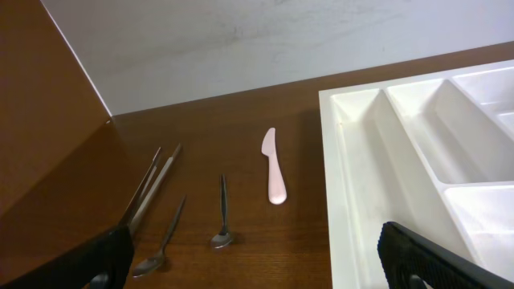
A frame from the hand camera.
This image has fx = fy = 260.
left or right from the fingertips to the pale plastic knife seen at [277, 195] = Right.
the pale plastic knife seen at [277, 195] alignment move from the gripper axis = 0.9 inches right and 4.8 inches down.
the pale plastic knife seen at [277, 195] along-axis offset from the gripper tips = 7.3 inches.
